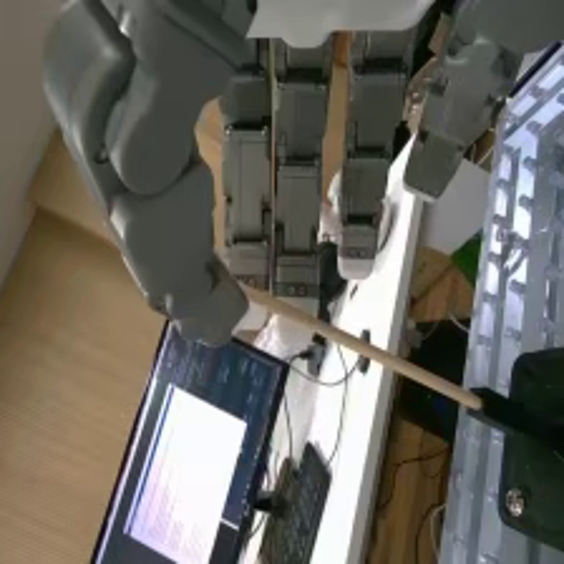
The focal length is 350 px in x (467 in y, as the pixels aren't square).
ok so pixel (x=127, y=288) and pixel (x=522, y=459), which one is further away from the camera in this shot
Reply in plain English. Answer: Of pixel (x=127, y=288) and pixel (x=522, y=459), the more distant from the viewpoint is pixel (x=127, y=288).
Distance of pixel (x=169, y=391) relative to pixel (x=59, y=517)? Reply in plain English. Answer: In the real scene, pixel (x=59, y=517) and pixel (x=169, y=391) are separated by 2.03 m, point to point.
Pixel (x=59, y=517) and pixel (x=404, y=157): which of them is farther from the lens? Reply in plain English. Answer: Looking at pixel (x=59, y=517) and pixel (x=404, y=157), the one further back is pixel (x=59, y=517).
